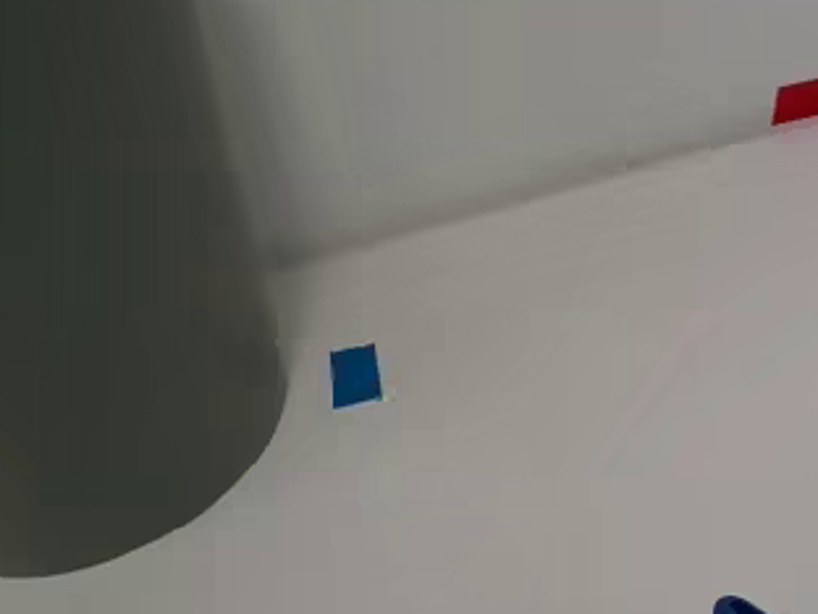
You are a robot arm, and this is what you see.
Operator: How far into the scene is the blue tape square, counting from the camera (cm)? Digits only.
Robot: 40.9
